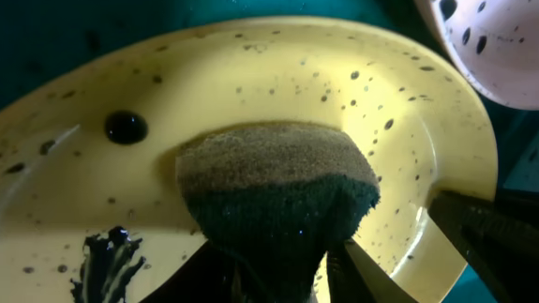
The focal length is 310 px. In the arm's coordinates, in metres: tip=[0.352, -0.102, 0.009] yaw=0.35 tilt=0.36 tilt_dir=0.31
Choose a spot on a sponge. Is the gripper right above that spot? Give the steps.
Sponge: at (276, 179)
Where the gripper would land: (278, 242)
Error right in the picture: about -0.002 m
Error up in the picture: about 0.029 m
Picture right, in the arm's axes = (cos(yaw), sin(yaw)) = (cos(0.35), sin(0.35)) = (0.939, 0.343)
Picture up, in the arm's axes = (-sin(yaw), cos(yaw)) = (-0.343, 0.939)
Move = error right * picture right + error up * picture up = -0.002 * (0.939, 0.343) + 0.029 * (-0.343, 0.939) = (-0.012, 0.027) m
New position = tip + move = (0.352, -0.102) + (-0.012, 0.027) = (0.340, -0.075) m
Length of the move = sqrt((-0.012)^2 + 0.027^2) = 0.030 m
Lined up (within 0.02 m)? 0.030 >= 0.02, so no
